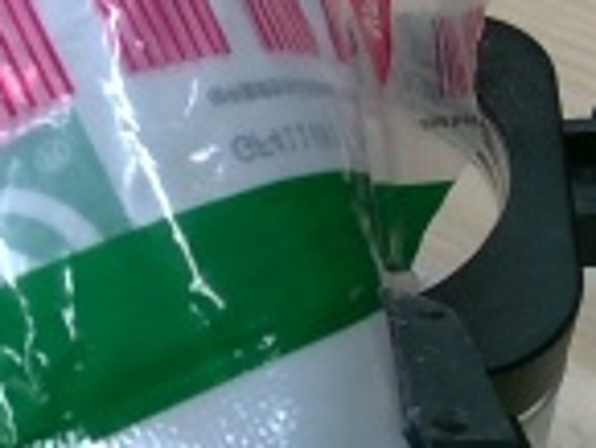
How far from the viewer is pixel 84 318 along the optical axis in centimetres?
6.6

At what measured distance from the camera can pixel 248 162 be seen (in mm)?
71

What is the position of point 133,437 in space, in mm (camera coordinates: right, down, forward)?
(-12, 16, 66)

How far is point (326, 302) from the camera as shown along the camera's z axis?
72 mm

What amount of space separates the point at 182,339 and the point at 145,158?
0.014m

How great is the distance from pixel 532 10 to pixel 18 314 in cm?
25.4

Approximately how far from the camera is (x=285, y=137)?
0.073 meters

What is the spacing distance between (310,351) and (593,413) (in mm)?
138

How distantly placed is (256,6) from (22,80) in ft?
0.064

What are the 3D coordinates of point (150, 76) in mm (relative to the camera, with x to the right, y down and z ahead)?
(-11, -11, 68)

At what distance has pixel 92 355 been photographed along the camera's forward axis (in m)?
0.066

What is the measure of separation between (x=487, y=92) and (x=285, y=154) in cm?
7.5

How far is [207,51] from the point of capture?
70 mm

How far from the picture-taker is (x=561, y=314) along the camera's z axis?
4.38 inches

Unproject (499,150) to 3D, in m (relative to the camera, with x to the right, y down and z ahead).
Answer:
(0.030, -0.011, 0.134)

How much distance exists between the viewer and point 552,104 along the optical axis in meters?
0.137

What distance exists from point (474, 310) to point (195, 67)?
0.170ft

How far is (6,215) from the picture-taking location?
65 millimetres
